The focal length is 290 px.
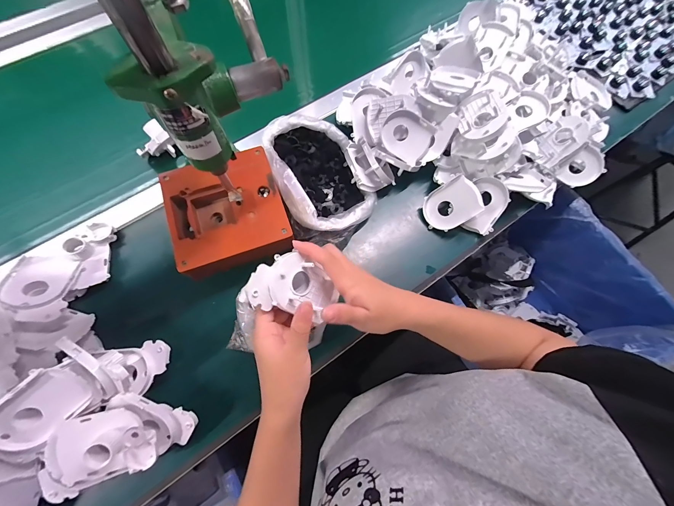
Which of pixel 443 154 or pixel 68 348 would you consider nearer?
pixel 68 348

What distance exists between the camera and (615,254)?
0.623 meters

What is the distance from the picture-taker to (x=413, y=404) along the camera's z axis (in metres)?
0.331

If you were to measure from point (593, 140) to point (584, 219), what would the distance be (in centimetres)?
22.6

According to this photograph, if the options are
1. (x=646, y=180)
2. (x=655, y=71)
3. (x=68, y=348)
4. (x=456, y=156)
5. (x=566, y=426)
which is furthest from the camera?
(x=646, y=180)

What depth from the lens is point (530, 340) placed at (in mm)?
339

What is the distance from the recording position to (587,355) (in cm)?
29.3

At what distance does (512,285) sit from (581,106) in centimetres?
43.2

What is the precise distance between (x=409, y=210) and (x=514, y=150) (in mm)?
167

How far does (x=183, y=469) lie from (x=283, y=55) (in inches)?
42.69

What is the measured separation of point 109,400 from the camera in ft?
1.121

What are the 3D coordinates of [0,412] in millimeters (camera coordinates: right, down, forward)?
(-350, 166, 298)

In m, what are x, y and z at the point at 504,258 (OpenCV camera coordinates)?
(0.470, 0.015, 0.805)

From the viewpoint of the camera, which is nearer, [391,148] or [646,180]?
[391,148]

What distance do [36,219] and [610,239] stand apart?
2.007m

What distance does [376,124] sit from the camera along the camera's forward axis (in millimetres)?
457

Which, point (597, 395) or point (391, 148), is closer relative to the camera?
point (597, 395)

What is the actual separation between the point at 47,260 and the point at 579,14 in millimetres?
1054

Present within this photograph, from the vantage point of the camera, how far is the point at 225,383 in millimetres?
383

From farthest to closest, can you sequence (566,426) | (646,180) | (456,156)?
1. (646,180)
2. (456,156)
3. (566,426)

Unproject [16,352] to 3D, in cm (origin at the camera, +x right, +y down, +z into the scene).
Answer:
(-36.0, 11.2, 32.2)

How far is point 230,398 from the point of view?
379mm

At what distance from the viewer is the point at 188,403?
1.198 feet
